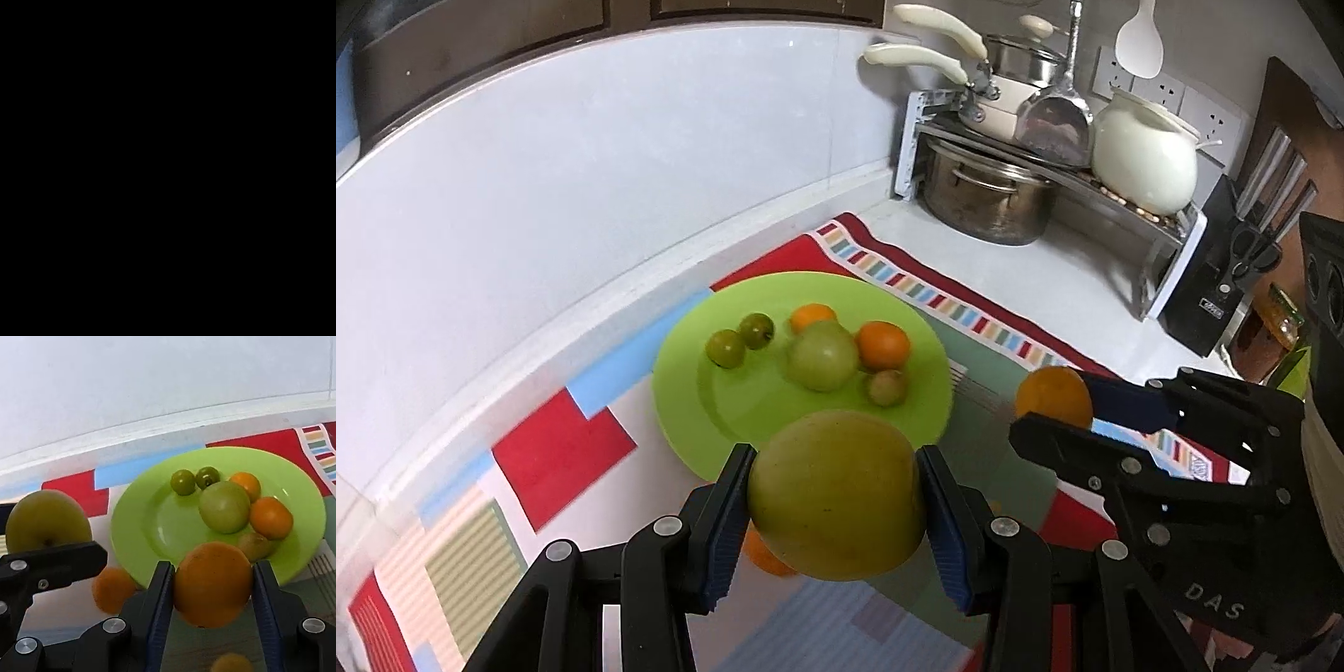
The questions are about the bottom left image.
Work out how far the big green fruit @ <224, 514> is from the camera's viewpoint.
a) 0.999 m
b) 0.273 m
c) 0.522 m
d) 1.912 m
b) 0.273 m
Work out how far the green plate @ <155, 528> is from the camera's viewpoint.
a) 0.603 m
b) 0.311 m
b) 0.311 m
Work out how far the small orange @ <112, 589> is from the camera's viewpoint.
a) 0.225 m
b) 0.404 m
a) 0.225 m
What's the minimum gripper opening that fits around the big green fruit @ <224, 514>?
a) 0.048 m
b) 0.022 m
a) 0.048 m
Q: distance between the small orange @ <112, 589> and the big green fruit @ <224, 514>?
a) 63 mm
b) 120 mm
b) 120 mm
